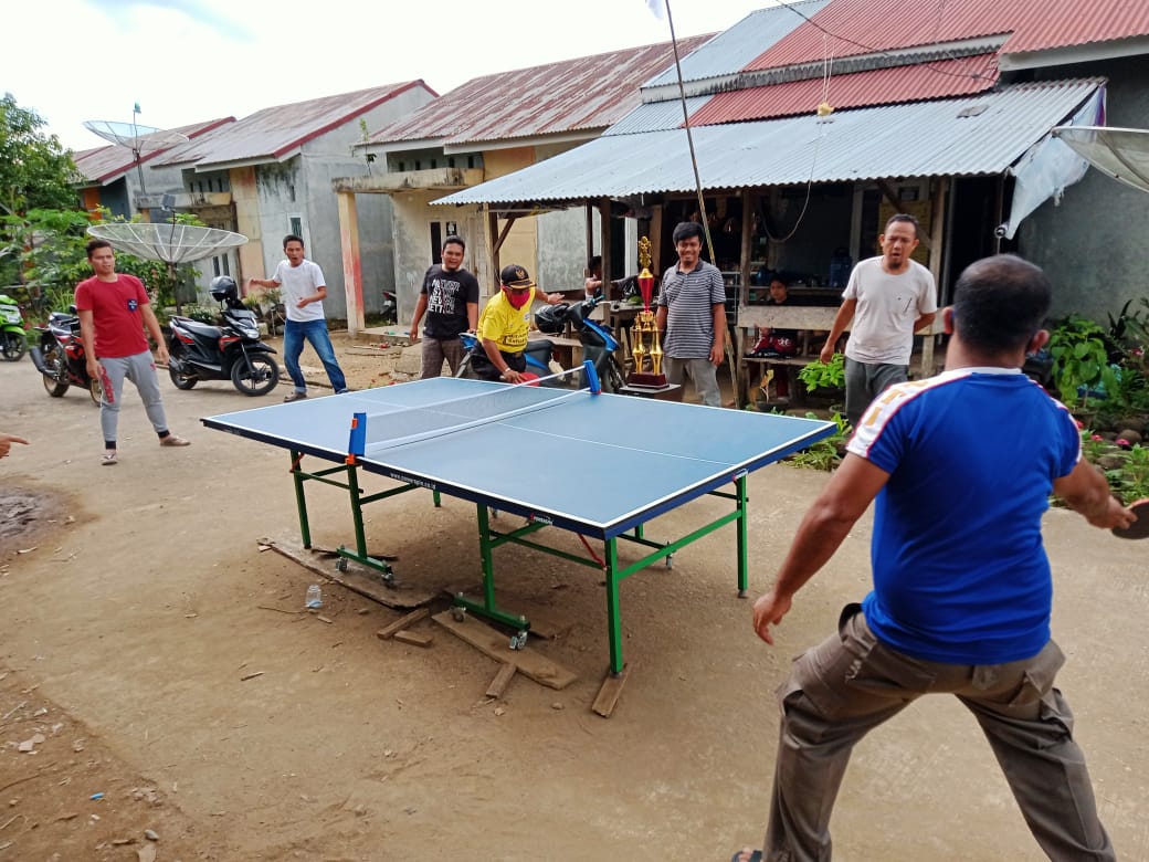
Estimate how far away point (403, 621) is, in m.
3.918
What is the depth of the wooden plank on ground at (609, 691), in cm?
324.8
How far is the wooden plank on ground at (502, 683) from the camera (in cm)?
336.0
